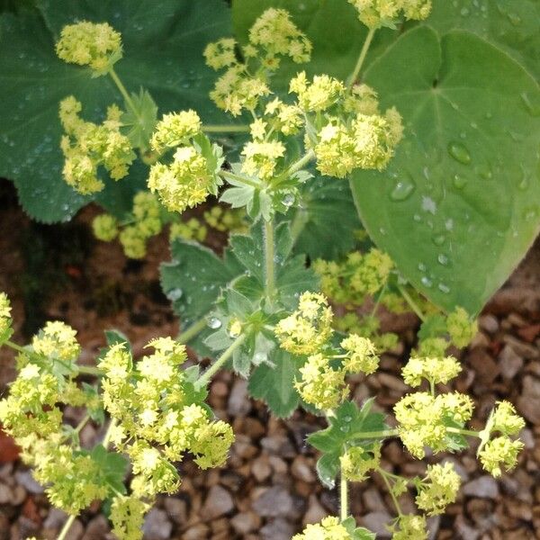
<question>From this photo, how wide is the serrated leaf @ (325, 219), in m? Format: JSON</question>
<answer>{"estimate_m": 0.03}</answer>
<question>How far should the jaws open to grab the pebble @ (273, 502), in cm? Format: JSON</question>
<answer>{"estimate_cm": 1}</answer>
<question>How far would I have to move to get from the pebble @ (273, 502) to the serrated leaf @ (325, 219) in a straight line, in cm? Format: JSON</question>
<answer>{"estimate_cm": 12}</answer>
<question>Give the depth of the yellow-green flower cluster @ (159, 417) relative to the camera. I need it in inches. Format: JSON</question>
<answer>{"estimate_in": 13}</answer>
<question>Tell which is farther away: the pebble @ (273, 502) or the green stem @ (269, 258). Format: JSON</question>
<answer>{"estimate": "pebble"}</answer>
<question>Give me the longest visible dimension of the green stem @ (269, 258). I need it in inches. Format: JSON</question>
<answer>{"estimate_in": 1}</answer>
